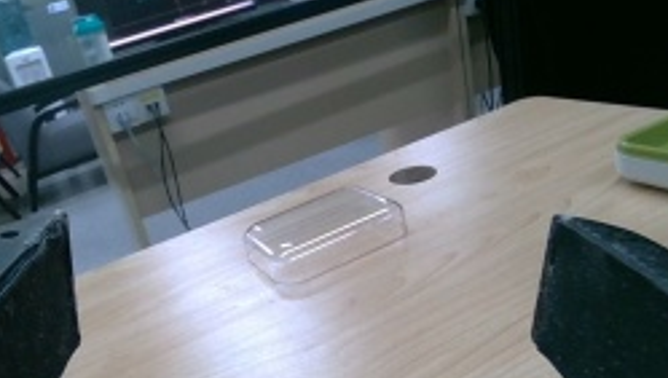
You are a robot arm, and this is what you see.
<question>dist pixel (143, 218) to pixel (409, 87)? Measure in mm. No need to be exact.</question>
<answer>About 731 millimetres</answer>
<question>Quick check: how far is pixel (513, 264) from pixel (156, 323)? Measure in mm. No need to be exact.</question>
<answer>About 287 millimetres</answer>
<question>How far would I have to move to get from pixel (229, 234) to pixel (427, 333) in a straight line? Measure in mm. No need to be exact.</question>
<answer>About 284 millimetres</answer>
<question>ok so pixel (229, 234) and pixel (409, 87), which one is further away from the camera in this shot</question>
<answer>Pixel (409, 87)</answer>
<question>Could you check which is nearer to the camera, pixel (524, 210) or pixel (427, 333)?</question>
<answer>Pixel (427, 333)</answer>
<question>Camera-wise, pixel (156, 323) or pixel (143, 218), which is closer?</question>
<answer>Pixel (156, 323)</answer>
